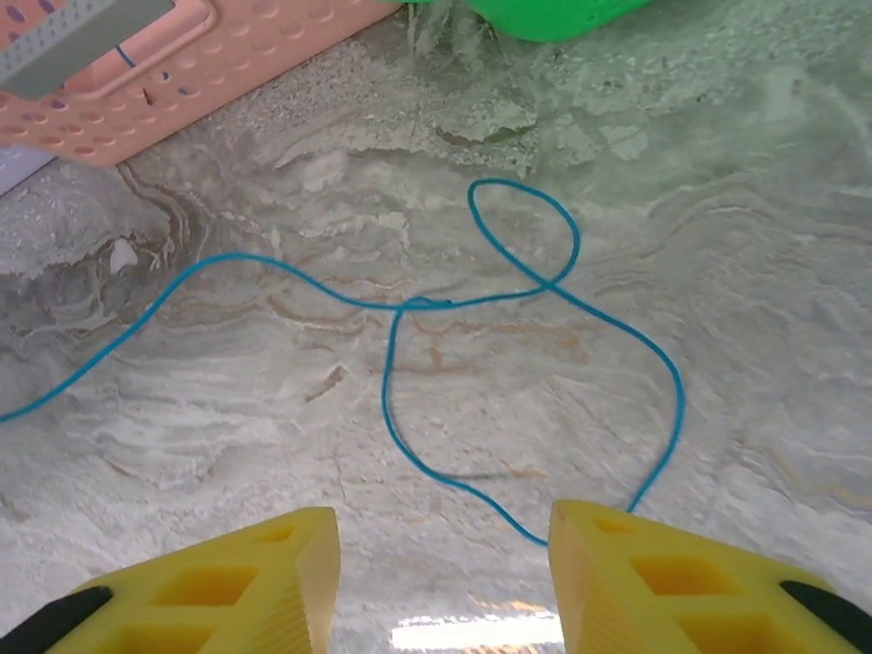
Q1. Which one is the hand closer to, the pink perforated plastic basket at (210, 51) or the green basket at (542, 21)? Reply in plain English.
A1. Pretty sure it's the green basket.

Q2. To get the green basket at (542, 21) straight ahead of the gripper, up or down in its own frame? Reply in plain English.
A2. Move up.

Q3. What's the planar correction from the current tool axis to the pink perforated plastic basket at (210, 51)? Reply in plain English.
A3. Move 9.1 cm left and 8.2 cm up.

